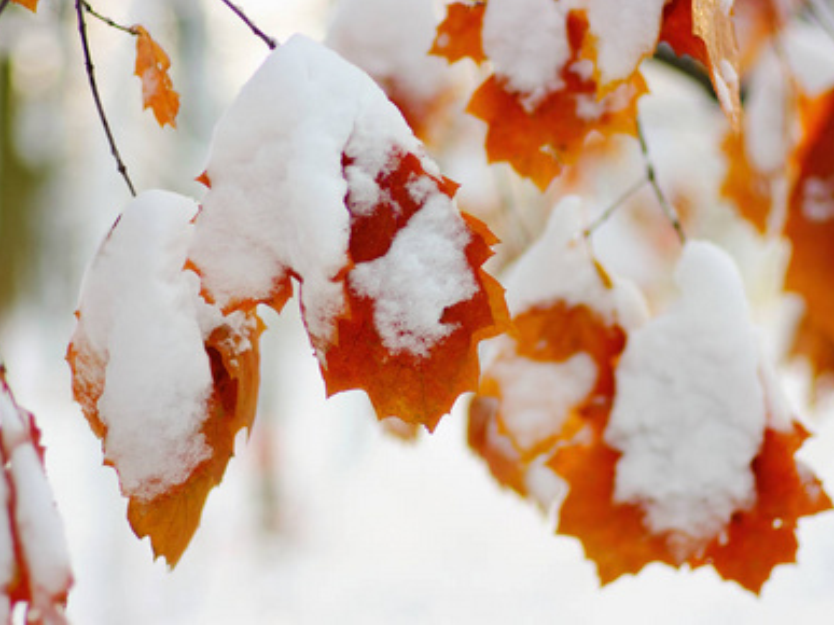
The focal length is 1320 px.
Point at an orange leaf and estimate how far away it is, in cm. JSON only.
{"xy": [162, 369], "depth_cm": 31.6}
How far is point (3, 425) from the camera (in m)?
0.34
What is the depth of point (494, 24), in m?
0.35
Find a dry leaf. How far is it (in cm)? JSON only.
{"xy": [156, 78], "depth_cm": 35.4}
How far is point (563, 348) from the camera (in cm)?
39.5
